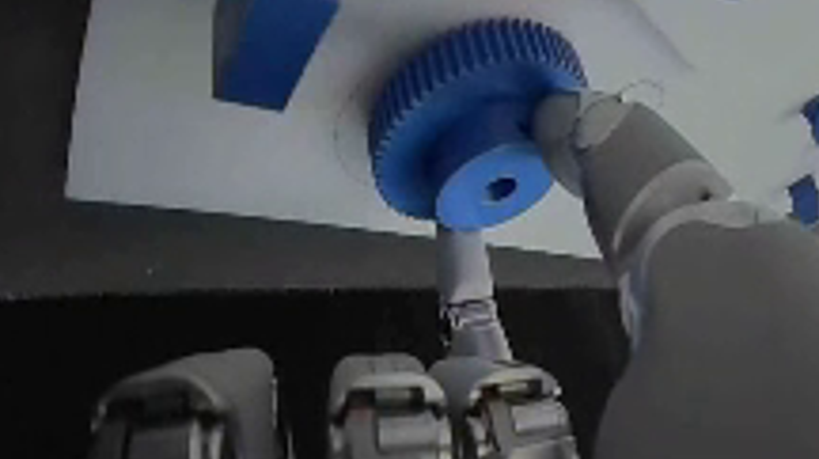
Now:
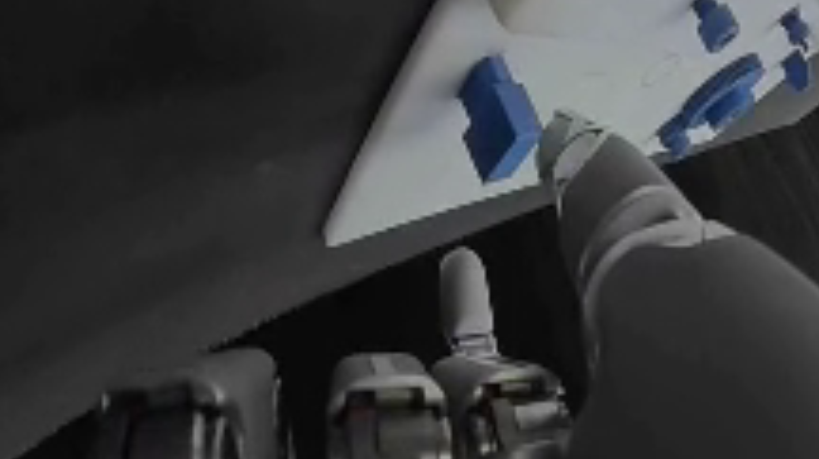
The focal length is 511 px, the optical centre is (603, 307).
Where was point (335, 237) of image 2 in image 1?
[77, 186]
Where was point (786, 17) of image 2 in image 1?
[813, 103]
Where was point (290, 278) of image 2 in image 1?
[43, 238]
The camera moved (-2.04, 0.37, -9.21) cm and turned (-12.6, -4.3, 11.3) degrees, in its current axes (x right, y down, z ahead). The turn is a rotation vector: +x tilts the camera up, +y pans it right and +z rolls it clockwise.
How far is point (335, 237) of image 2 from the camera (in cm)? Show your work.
In image 1: (77, 186)
Lens distortion: too large to triangulate
Depth ~ 18.0 cm
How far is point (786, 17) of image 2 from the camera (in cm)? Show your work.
In image 1: (813, 103)
Lens distortion: too large to triangulate
Depth ~ 27.2 cm
